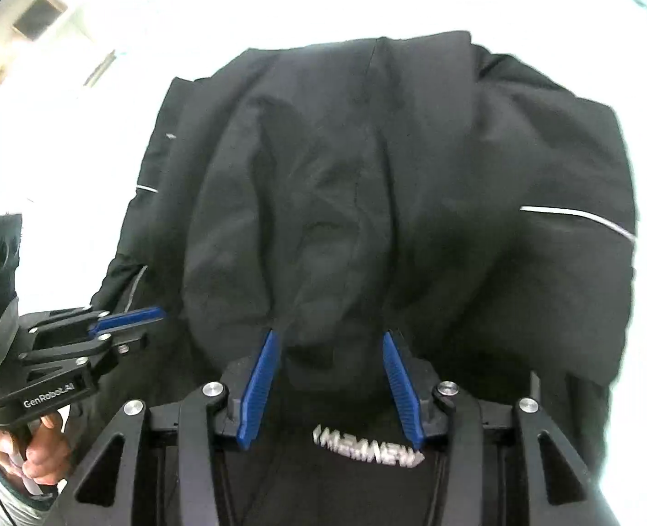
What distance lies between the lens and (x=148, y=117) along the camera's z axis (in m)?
0.336

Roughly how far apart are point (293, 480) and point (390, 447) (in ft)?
0.204

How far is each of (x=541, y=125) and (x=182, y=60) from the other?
0.543 metres

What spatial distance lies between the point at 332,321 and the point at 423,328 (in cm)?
4.9

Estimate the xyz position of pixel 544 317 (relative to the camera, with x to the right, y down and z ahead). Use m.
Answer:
(0.117, 0.029, 0.114)

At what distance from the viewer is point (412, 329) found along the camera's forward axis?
0.142 m

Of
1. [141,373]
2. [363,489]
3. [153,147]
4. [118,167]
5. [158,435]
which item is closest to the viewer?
[158,435]

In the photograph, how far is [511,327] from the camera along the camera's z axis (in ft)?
0.395

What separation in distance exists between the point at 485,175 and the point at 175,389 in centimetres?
24.9

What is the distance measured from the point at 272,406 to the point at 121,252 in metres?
0.208

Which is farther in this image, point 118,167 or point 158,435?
point 118,167

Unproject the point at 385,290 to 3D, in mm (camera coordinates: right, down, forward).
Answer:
(33, 14, 148)

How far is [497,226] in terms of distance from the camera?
130 mm

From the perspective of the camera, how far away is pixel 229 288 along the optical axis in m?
0.167

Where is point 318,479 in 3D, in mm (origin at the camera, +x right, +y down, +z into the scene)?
(-4, 124, 128)

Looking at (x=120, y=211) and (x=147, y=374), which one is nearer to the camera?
(x=147, y=374)

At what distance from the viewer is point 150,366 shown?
0.178m

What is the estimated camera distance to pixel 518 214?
12.9 cm

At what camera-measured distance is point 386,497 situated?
113 millimetres

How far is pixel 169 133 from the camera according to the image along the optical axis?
0.240 meters

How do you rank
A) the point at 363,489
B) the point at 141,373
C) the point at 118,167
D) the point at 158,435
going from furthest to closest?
the point at 118,167
the point at 141,373
the point at 363,489
the point at 158,435

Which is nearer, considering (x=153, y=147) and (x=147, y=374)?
(x=147, y=374)

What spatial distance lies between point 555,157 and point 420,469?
20.6 centimetres
